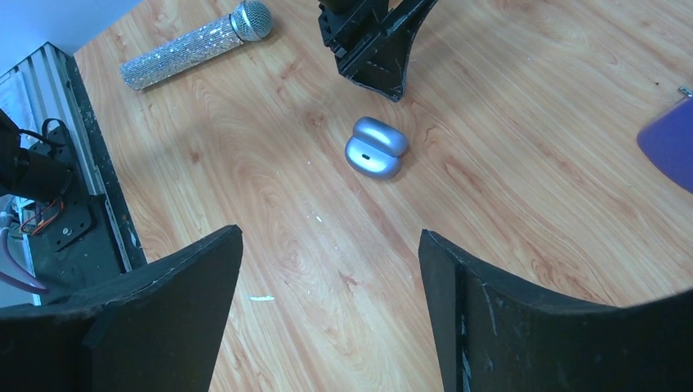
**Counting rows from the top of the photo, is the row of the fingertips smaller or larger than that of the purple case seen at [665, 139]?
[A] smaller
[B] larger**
[B] larger

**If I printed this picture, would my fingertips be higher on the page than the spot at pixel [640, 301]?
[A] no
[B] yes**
[B] yes

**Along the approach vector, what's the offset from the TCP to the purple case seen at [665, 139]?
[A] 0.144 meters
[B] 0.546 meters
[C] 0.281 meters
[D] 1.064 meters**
[A] 0.144 meters

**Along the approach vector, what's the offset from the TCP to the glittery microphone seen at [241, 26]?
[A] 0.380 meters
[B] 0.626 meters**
[A] 0.380 meters

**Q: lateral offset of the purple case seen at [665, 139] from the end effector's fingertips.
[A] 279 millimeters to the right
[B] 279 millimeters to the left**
[A] 279 millimeters to the right

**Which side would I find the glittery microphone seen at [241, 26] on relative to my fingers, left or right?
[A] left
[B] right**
[A] left

